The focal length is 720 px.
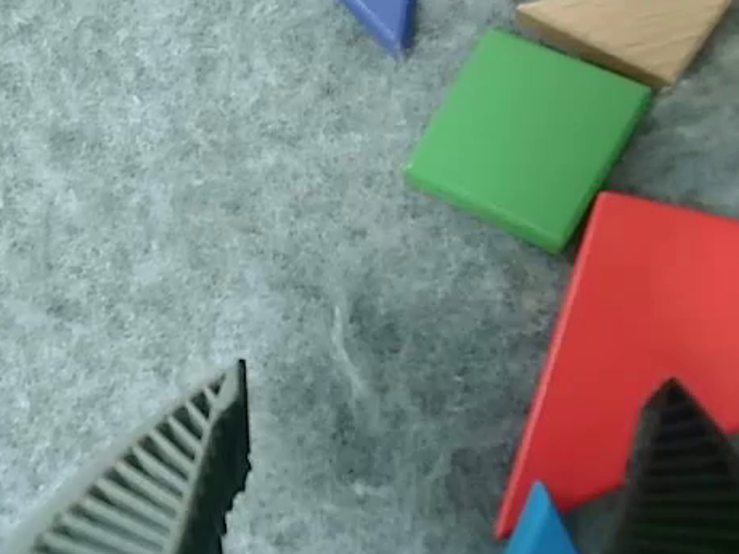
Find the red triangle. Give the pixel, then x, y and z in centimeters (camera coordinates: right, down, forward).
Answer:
(702, 342), at (5.8, 1.2, 13.1)

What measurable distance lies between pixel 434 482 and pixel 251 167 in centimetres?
7.9

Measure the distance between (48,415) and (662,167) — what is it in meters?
0.141

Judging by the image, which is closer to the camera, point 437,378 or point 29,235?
point 437,378

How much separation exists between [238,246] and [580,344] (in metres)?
0.075

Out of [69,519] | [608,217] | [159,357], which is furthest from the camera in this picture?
[159,357]

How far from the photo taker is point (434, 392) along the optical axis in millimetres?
147

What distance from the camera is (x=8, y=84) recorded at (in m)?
0.181

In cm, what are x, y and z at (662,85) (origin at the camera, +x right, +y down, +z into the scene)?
(5.6, -3.7, 14.5)

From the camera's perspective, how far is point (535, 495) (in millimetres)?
127

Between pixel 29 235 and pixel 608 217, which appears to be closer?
pixel 608 217

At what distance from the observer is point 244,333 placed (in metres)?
0.156

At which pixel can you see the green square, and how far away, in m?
(534, 132), 0.144 m

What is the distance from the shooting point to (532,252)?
0.149 metres

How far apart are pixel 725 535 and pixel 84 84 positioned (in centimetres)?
16.4

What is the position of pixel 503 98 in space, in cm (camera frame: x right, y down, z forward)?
(2.6, -3.5, 14.6)

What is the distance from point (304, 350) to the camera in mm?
153

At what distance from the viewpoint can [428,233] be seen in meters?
0.154

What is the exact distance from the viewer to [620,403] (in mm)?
132
